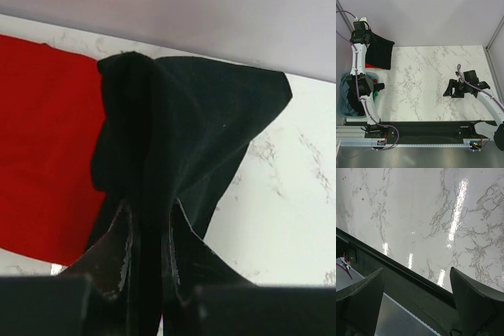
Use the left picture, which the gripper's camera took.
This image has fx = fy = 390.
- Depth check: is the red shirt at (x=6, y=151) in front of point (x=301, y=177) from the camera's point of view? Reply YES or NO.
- YES
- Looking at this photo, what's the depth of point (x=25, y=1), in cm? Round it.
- 38 centimetres
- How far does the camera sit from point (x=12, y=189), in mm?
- 367 millimetres
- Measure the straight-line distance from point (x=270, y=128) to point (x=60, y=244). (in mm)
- 263 millimetres
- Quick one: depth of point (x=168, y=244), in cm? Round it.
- 10 centimetres
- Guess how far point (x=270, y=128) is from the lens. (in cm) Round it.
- 45 centimetres
